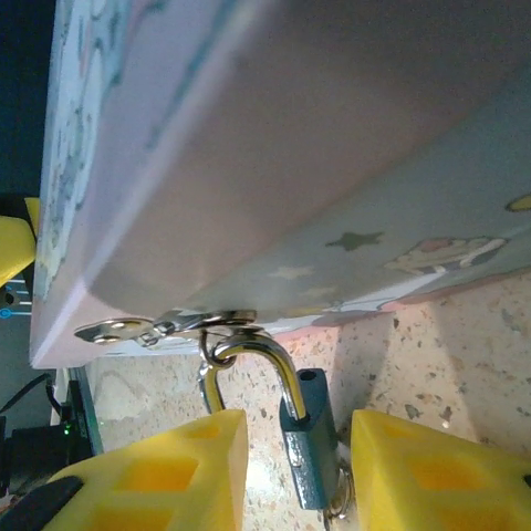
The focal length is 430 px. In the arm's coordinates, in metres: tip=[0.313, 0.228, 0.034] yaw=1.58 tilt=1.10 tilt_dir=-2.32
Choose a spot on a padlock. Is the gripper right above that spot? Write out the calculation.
Padlock: pixel (309, 437)
Where the gripper would land: (312, 429)
Gap right in the picture ≈ -0.003 m
Gap up in the picture ≈ -0.003 m
Picture right, in the arm's axes = (cos(yaw), sin(yaw)) = (cos(1.58), sin(1.58)) = (-0.009, 1.000)
Picture up, in the arm's axes = (-sin(yaw), cos(yaw)) = (-1.000, -0.009)
Move = gap right × picture right + gap up × picture up = -0.003 × (-0.009, 1.000) + (-0.003) × (-1.000, -0.009) = (0.003, -0.003) m
New position = tip + move = (0.313, 0.228) + (0.003, -0.003) = (0.316, 0.225) m
Length of the move = √(0.003² + (-0.003)²) = 0.004 m
Lined up (within 0.02 m)? 0.004 < 0.02, so yes
